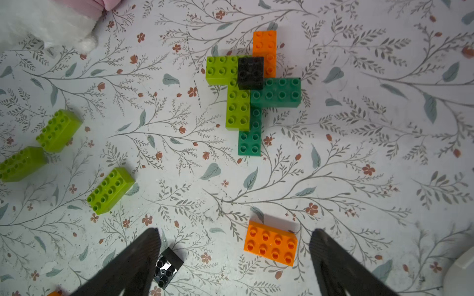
Q: Fingertips to the small black lego brick at (250, 65), what's the distance, in inches? A rough figure will do. Number only.
A: 7
Q: Fingertips to the orange brick at (270, 243), what's the distance, in inches? A rough figure will do. Number only.
A: 6
Q: Fingertips to the lime brick at (114, 186), what's the distance, in inches? A rough figure will do. Number only.
A: 10
